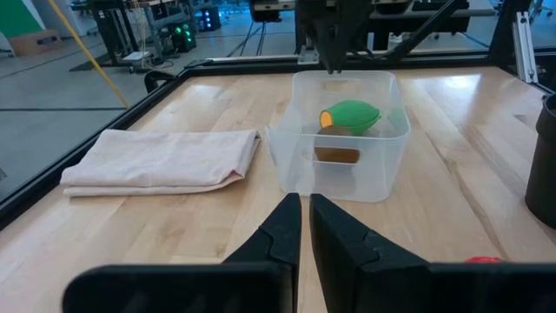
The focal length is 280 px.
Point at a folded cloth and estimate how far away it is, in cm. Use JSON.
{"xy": [165, 161], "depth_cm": 36.4}
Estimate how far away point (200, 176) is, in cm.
33.0
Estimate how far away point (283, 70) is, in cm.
67.6
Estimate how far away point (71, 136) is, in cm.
224.2
